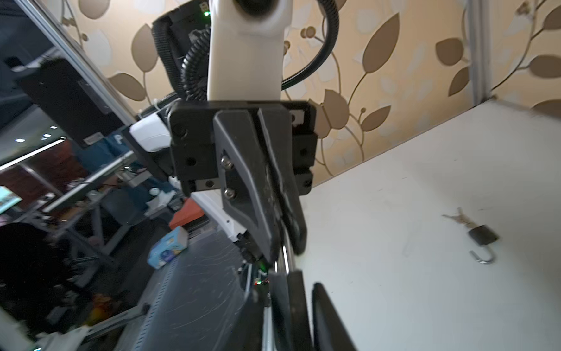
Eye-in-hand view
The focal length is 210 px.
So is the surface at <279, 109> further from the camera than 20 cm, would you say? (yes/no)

no

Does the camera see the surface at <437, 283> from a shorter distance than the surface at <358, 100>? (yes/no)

yes

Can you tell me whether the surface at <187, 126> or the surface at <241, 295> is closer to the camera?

the surface at <187, 126>

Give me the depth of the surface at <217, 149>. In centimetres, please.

about 13 cm

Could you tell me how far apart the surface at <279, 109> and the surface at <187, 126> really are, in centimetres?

about 6 cm

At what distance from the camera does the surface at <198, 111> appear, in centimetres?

about 13 cm

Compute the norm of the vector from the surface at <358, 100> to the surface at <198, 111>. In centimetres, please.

about 67 cm

